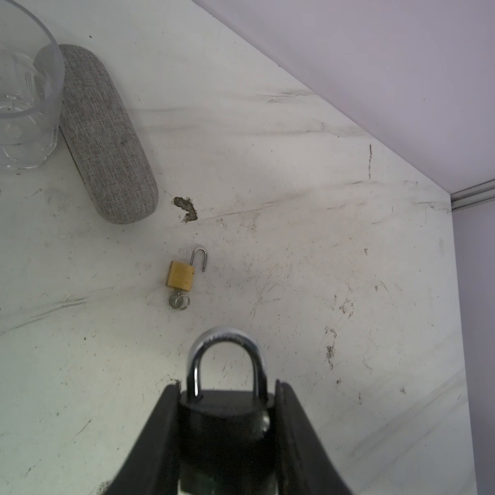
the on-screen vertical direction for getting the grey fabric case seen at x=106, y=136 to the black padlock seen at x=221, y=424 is down
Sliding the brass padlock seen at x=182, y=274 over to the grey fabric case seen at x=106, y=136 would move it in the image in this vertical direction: up.
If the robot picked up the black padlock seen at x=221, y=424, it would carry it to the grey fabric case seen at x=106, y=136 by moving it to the left in the frame.
